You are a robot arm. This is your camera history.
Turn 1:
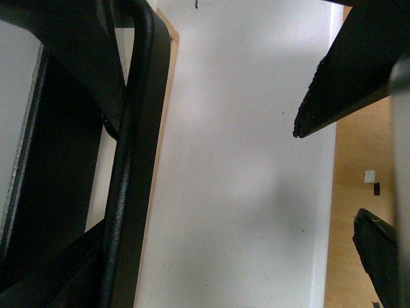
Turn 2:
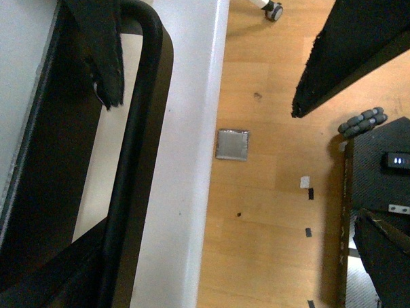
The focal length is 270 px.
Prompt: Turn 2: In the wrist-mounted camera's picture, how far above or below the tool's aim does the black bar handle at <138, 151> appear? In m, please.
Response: up 0.027 m

